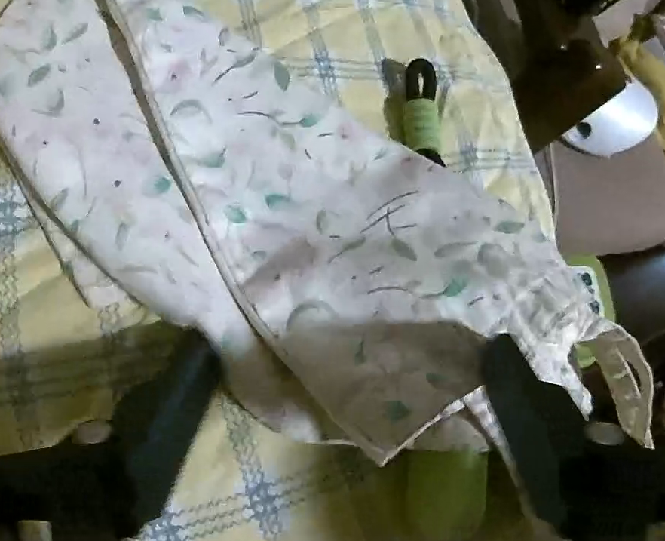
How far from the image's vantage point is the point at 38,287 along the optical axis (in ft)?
0.358

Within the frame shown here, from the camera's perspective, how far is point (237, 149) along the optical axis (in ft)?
0.442

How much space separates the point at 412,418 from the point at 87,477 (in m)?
0.073

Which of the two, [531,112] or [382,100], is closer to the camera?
[382,100]

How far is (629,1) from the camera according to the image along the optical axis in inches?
26.26

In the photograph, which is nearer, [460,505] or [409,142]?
[460,505]

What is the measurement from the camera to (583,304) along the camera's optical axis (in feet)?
0.459

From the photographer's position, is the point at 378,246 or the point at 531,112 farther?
the point at 531,112

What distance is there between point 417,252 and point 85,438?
0.100 meters

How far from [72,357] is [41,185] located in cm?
4.6

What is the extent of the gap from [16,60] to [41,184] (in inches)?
1.71

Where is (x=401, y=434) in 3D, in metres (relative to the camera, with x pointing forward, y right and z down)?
(0.106, 0.016, 0.040)

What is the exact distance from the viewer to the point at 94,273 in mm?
117

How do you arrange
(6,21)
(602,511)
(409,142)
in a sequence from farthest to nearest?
(409,142) > (6,21) > (602,511)

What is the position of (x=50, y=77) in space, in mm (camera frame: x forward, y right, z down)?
(113, -87, -56)

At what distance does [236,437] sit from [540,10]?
1.328ft

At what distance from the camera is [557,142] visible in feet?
1.736

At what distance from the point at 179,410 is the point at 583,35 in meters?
0.430

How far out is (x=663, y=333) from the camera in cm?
141.5

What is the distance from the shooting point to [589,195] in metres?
0.564

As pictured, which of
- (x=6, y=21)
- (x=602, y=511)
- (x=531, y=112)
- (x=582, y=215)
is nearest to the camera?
(x=602, y=511)

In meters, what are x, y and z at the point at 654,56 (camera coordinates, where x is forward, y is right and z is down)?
(0.686, 0.639, -0.405)

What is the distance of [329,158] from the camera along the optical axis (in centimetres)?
14.7
